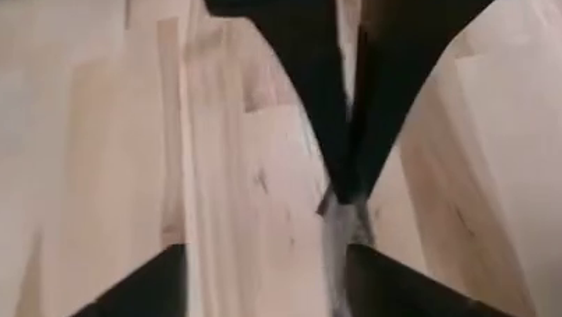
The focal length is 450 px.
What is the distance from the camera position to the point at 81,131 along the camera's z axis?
31.5 cm

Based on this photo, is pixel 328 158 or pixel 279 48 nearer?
pixel 279 48

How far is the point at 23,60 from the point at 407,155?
1.007ft

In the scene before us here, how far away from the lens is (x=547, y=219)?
244 mm

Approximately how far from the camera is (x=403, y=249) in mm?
248

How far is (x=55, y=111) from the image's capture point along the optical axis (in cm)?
32.7

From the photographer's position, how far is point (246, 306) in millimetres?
247

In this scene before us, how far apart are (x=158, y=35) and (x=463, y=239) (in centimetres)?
25.0

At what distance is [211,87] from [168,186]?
76 mm

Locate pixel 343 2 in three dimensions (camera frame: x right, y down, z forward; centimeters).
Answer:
(4.1, -10.6, 32.2)

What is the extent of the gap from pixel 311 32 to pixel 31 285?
0.257 meters

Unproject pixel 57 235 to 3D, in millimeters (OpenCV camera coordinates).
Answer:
(-148, 51, 284)

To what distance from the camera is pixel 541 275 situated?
0.233 m

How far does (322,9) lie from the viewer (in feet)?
0.351

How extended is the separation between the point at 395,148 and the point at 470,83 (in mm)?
60

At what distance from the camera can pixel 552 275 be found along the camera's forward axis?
0.762ft

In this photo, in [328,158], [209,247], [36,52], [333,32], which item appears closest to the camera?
[333,32]

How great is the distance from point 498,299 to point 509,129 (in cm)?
9.4

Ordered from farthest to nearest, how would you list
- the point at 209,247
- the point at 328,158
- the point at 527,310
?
1. the point at 209,247
2. the point at 527,310
3. the point at 328,158

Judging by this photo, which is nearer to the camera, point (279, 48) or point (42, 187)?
point (279, 48)

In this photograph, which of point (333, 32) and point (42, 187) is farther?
point (42, 187)

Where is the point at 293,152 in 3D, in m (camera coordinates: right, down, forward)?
(0.007, -0.003, 0.282)

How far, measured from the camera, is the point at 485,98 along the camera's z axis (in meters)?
0.276
